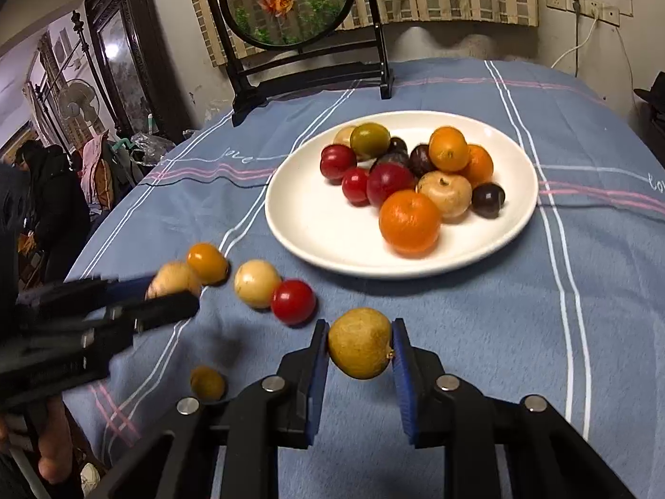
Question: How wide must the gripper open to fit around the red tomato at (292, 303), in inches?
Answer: 1.2 inches.

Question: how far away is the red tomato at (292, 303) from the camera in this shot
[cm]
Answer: 19.4 centimeters.

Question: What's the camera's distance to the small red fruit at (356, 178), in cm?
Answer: 25.6 centimeters.

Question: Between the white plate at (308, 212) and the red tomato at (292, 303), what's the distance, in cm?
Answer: 11.4 centimeters.

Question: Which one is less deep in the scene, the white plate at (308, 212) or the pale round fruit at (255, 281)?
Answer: The pale round fruit.

